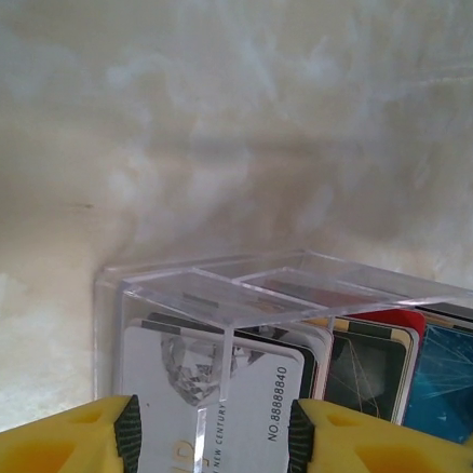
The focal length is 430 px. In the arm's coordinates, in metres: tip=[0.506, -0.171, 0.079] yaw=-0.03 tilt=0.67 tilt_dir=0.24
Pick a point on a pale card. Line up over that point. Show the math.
Pale card: pixel (210, 422)
Going straight down, the gripper lands at: (111, 332)
Error right in the picture ~ 0.018 m
Error up in the picture ~ -0.025 m
Picture right, in the arm's axes = (cos(yaw), sin(yaw)) = (cos(-0.03), sin(-0.03)) = (1.000, -0.030)
Picture up, in the arm's axes = (-sin(yaw), cos(yaw)) = (0.030, 1.000)
Move = error right * picture right + error up * picture up = 0.018 * (1.000, -0.030) + (-0.025) * (0.030, 1.000) = (0.017, -0.026) m
New position = tip + move = (0.506, -0.171) + (0.017, -0.026) = (0.523, -0.197) m
Length of the move = sqrt(0.017**2 + (-0.026)**2) = 0.031 m
Lined up before the move (within 0.02 m)? 0.031 >= 0.02, so no
